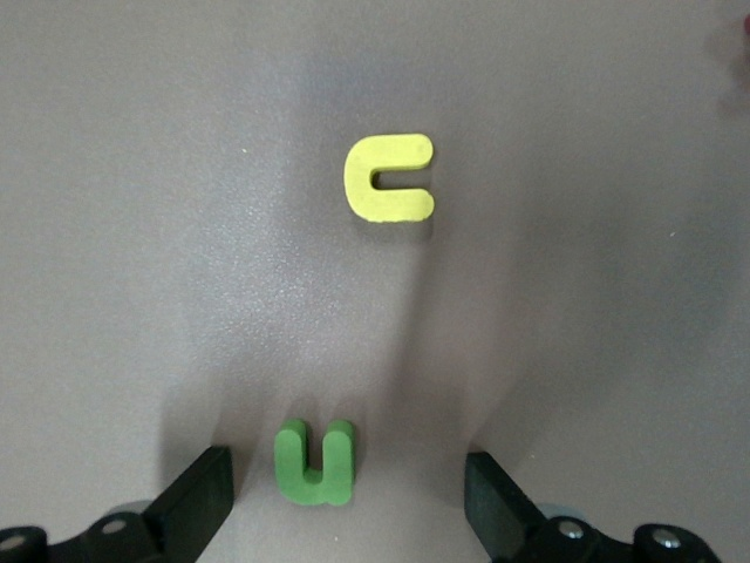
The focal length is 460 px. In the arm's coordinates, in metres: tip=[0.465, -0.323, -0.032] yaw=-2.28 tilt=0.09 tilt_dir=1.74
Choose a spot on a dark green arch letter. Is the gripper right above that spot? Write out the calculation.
Dark green arch letter: pixel (339, 467)
Going straight down, the gripper lands at: (350, 458)
Error right in the image ≈ 0.001 m
Error up in the image ≈ 0.013 m
Image right, in the arm's axes = (cos(yaw), sin(yaw)) = (cos(-2.28), sin(-2.28)) = (-0.651, -0.759)
Image up, in the arm's axes = (-sin(yaw), cos(yaw)) = (0.759, -0.651)
Move = error right · image right + error up · image up = 0.001 · (-0.651, -0.759) + 0.013 · (0.759, -0.651) = (0.009, -0.009) m
Goal = tip + move = (0.465, -0.323) + (0.009, -0.009) = (0.474, -0.332) m
Length of the move = √(0.009² + (-0.009)²) = 0.013 m
Lined up (within 0.02 m)? 0.013 < 0.02, so yes
